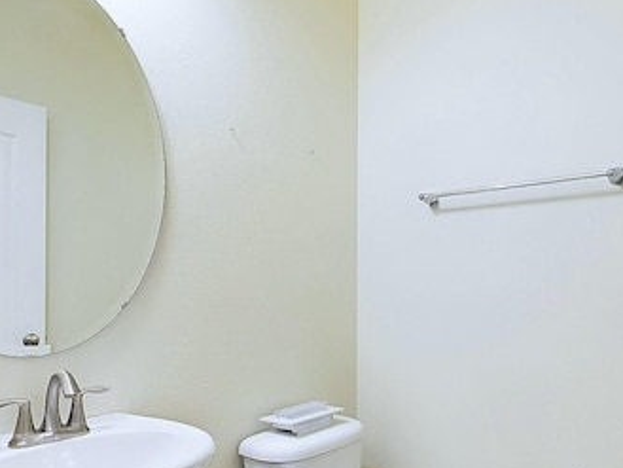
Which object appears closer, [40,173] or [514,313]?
[40,173]

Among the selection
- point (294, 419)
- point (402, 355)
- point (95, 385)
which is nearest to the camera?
point (95, 385)

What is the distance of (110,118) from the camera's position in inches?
52.3

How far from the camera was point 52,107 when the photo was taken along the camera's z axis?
1.25m

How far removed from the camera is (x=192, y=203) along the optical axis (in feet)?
4.70

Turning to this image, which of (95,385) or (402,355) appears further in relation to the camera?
(402,355)

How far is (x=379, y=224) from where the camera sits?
183 cm

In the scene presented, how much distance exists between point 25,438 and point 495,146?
1.42 m

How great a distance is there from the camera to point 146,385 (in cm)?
128

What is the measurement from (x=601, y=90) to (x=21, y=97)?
1408mm

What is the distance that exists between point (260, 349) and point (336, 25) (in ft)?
3.85

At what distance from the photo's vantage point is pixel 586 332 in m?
1.30

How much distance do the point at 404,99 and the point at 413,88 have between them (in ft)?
0.16

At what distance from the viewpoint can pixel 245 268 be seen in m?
1.53

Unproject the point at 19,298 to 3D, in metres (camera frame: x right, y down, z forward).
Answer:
(-0.61, 0.15, 1.14)

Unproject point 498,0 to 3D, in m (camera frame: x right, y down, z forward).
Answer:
(0.58, -0.69, 1.60)

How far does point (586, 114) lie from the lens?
4.49 feet

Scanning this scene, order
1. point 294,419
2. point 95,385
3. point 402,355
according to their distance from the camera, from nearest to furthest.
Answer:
point 95,385, point 294,419, point 402,355

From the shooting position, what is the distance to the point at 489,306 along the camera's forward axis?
4.93ft

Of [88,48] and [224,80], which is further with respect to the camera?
[224,80]

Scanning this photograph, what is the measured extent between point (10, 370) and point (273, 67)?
1117 millimetres

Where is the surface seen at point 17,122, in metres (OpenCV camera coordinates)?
(-0.62, -0.23, 1.20)

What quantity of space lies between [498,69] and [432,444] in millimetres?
1208
